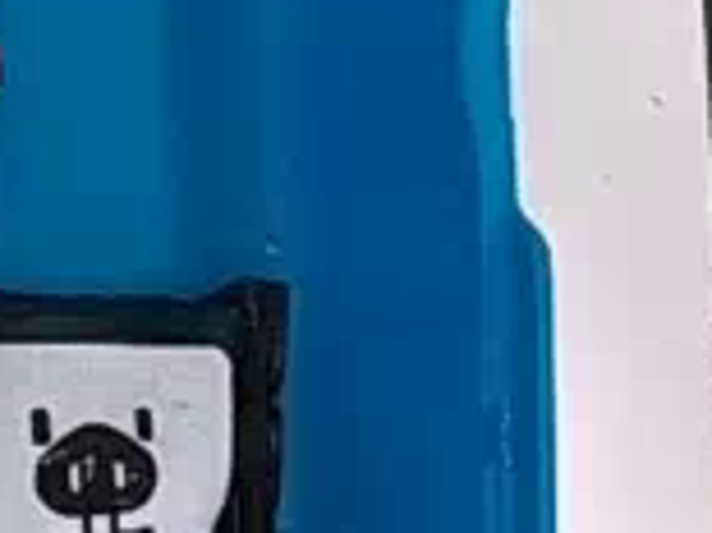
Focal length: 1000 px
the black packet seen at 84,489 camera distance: 20.8 centimetres
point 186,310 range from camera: 23.1 centimetres
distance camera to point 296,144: 27.3 centimetres
